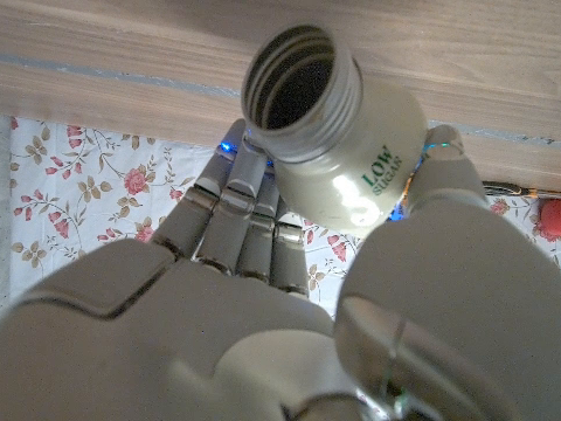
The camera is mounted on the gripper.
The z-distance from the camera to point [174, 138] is 47 cm.
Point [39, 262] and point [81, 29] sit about 50 cm from each other.
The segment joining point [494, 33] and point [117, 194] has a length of 58 cm.
